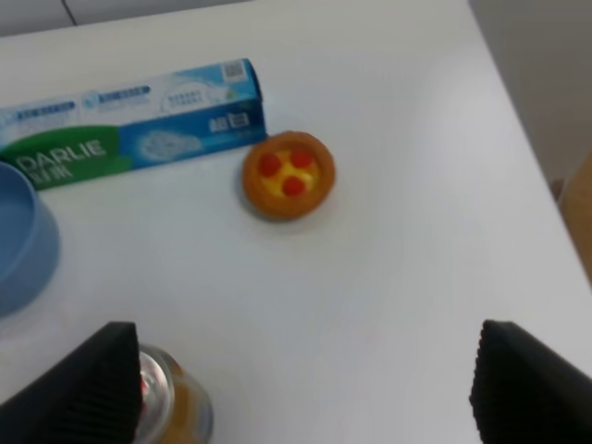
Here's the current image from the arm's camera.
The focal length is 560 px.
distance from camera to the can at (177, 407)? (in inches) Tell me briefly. 12.0 inches.
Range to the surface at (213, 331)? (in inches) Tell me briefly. 15.7 inches, roughly.
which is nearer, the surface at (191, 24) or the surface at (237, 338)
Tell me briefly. The surface at (237, 338) is in front.
